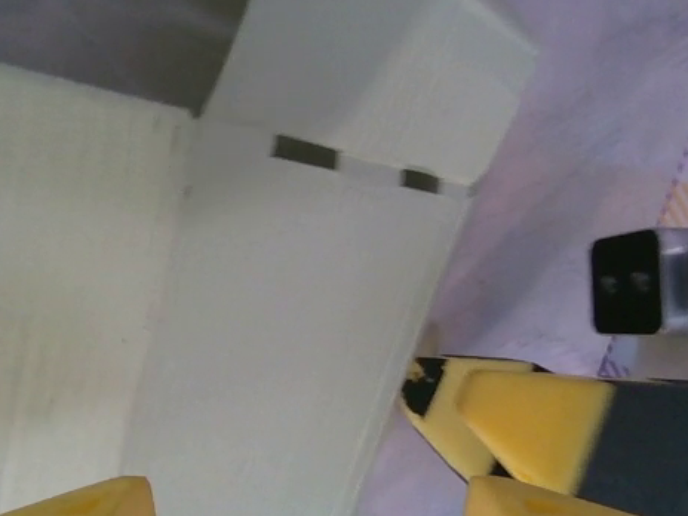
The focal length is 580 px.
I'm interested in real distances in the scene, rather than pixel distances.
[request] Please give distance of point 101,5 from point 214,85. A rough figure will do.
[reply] The distance from point 101,5 to point 214,85 is 3cm.
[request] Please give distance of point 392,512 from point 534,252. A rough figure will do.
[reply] The distance from point 392,512 to point 534,252 is 15cm.
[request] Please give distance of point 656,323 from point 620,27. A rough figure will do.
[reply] The distance from point 656,323 to point 620,27 is 14cm.
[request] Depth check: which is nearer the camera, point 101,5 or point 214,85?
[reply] In this photo, of point 101,5 and point 214,85, the one closer to the camera is point 101,5.
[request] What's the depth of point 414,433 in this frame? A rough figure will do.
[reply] Point 414,433 lies at roughly 28cm from the camera.
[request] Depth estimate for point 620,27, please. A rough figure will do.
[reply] Point 620,27 sits 28cm from the camera.
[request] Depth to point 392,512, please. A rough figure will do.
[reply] The z-distance from the camera to point 392,512 is 30cm.
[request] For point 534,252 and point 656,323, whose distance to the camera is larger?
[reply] When point 534,252 and point 656,323 are compared by camera distance, the farther is point 534,252.
